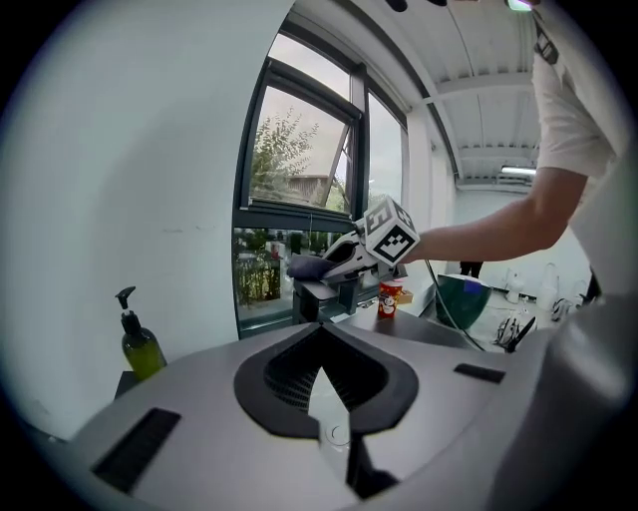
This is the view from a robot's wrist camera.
Order the point at 417,293 and the point at 195,163 by distance to the camera: which is closest? point at 195,163
How much more remote from the camera is the point at 415,275 than the point at 257,142, in mm? Digits only. 803
Does the point at 334,303 fall at a range of less than 500 mm from the camera? No
Please report the distance between the lens and the point at 201,189. In mm, please. Digits only. 263
Looking at this photo, what's the depth of the point at 234,326, in mm? Digits only. 353
Determine the distance from the point at 257,142 to the point at 415,275. In mm, please. Digits only. 1695
What's the length of the vector from the point at 201,189 to the point at 195,163, in mm? Digits only. 62
